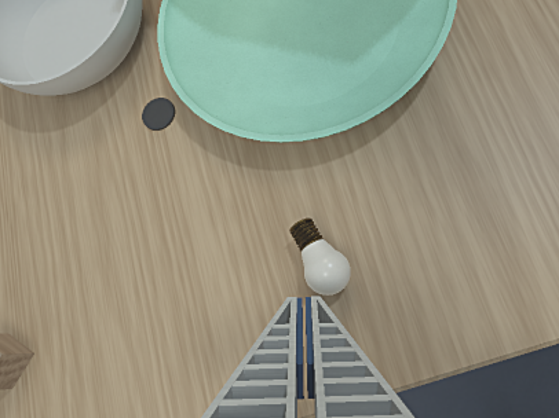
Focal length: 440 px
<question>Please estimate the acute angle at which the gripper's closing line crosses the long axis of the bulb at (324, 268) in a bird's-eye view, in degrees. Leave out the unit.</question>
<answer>62</answer>
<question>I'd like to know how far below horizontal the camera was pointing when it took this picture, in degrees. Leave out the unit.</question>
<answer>66</answer>
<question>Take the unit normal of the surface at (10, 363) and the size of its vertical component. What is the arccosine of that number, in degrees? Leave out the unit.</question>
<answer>90</answer>
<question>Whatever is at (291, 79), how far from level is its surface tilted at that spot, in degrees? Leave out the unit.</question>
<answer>0</answer>
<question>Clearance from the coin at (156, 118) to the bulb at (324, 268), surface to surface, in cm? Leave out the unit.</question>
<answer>9.6</answer>
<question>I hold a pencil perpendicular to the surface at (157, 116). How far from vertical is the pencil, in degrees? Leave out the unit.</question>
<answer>0</answer>
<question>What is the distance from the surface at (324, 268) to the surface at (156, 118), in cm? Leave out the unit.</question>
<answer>13.0</answer>
